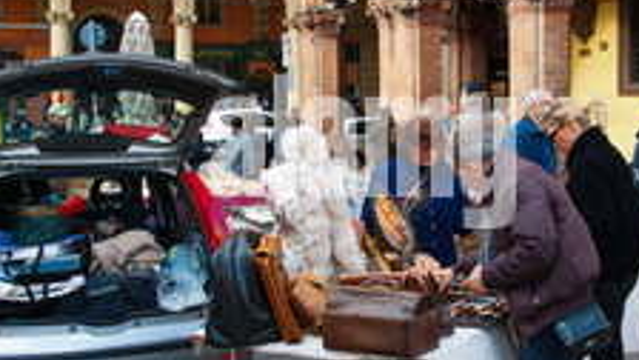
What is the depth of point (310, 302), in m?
4.25
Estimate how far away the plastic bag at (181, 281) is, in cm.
543.8
